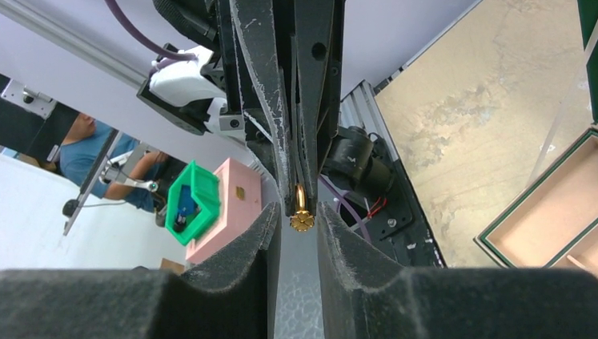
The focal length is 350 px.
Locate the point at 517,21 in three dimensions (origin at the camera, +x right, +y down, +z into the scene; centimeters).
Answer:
(34.9, -23.6, 54.7)

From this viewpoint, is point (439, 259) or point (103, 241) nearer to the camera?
point (439, 259)

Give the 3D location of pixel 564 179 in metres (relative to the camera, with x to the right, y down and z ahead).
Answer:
(0.280, 0.010, 0.359)

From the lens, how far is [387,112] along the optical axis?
70.0 cm

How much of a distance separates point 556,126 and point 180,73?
44.7 centimetres

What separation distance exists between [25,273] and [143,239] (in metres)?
2.694

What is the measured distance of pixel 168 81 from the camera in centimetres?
45.2

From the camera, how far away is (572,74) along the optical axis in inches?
17.39

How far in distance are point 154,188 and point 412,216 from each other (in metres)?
1.410

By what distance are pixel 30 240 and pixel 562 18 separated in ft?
8.611

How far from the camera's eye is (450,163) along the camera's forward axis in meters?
0.529

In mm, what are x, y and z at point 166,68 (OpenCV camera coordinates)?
(-175, -133, 459)

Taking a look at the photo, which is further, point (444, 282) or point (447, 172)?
point (447, 172)

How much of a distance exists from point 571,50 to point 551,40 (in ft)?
0.122

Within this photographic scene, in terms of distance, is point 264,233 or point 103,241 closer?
point 264,233

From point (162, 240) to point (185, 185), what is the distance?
72.64 inches

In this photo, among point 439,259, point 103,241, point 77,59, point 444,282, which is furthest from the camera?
point 103,241

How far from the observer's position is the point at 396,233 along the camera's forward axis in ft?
1.791

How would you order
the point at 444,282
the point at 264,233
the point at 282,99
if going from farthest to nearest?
the point at 282,99, the point at 264,233, the point at 444,282

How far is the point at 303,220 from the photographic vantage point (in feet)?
0.490

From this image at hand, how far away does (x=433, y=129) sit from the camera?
0.586 metres

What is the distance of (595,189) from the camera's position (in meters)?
0.334

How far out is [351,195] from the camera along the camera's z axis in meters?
0.624
